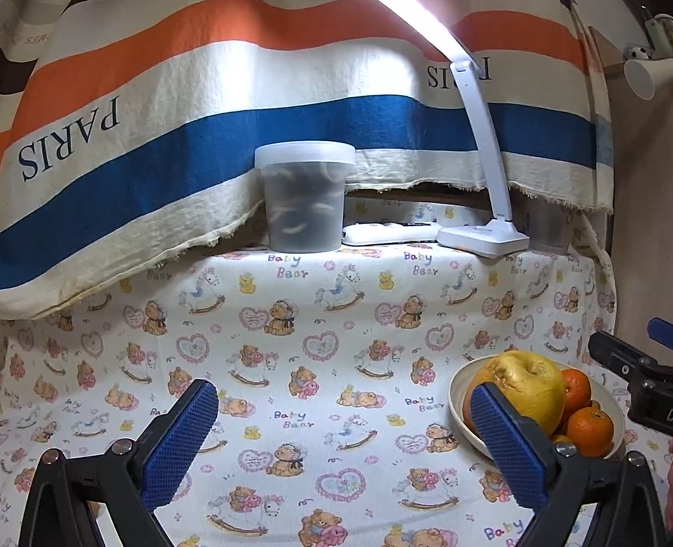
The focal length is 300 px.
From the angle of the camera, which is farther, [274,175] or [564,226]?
[564,226]

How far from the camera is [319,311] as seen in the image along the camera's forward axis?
287mm

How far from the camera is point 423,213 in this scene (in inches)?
16.00

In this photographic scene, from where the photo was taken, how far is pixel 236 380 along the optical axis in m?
0.284

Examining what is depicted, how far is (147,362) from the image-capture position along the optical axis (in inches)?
10.45

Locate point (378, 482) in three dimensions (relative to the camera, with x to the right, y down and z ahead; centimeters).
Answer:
(3.1, 15.3, 18.1)

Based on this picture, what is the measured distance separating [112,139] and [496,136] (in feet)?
1.353

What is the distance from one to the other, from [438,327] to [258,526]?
26.3 cm

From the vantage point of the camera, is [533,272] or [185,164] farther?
[533,272]

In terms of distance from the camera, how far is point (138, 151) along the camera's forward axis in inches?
8.22

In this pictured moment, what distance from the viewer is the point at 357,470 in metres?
0.194

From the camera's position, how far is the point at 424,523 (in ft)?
0.458

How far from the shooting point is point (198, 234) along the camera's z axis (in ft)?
0.812

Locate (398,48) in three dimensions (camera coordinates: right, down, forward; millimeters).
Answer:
(69, -263, 273)

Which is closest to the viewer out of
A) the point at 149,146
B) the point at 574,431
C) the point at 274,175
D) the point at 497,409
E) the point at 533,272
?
the point at 497,409

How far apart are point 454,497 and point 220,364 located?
0.247 meters

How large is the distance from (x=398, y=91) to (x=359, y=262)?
7.90 inches
